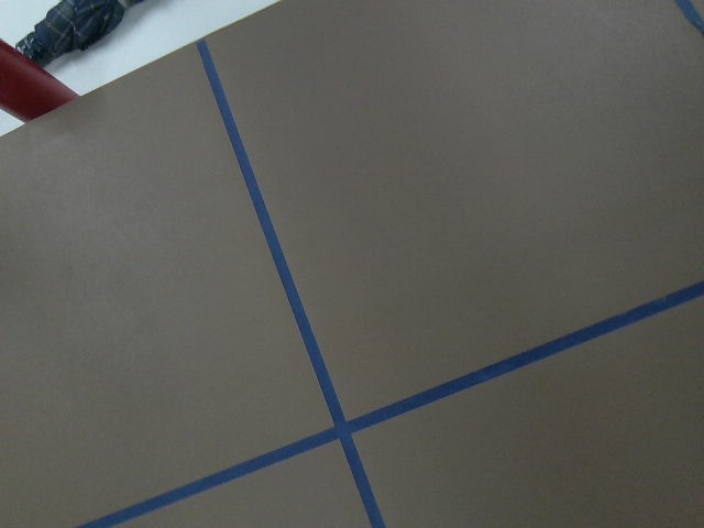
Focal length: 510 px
What's the depth of point x=661, y=75 in this frame?

41.6cm

Taking depth into account, what's the distance between point x=364, y=308 and point x=86, y=125?

33.3cm

is the camera less than 90cm away from point x=464, y=359

yes

Work out how far point x=195, y=454 is from the camera's viewpoint.

42.6cm

